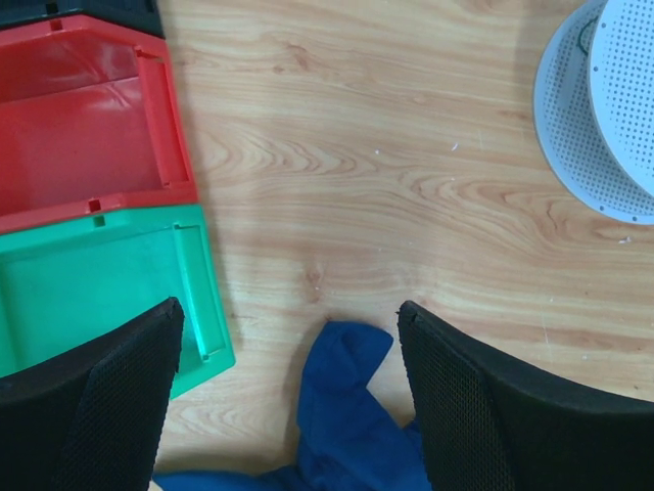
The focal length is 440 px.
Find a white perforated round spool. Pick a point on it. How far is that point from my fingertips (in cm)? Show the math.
Where the fingertips would meet: pixel (288, 305), depth ≈ 14.9 cm
White perforated round spool: pixel (591, 174), depth ≈ 36.0 cm
Ahead = object depth - fingertip depth = 36.0 - 14.9 = 21.1 cm
Right of the fingertips ≈ 24.9 cm
Down from the fingertips ≈ -8.1 cm
Straight-line distance = sqrt(ahead^2 + right^2 + down^2) = sqrt(21.1^2 + 24.9^2 + (-8.1)^2) = 33.6 cm
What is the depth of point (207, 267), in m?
0.316
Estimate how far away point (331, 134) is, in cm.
35.3
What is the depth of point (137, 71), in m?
0.333
